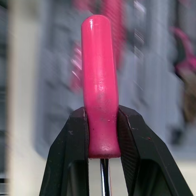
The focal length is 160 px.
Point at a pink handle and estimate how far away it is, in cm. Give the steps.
Position in the image: (98, 74)
Opposite edges: (95, 15), (104, 158)
Apparent span = √((104 - 95)² + (158 - 15)²) = 143 px
True span ≈ 8.2 cm
Depth = focal length · true span / apparent span = 160 · 8.2 / 143 = 9.2 cm
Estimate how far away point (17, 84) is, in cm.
16.7
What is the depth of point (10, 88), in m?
0.167
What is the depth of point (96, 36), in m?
0.095
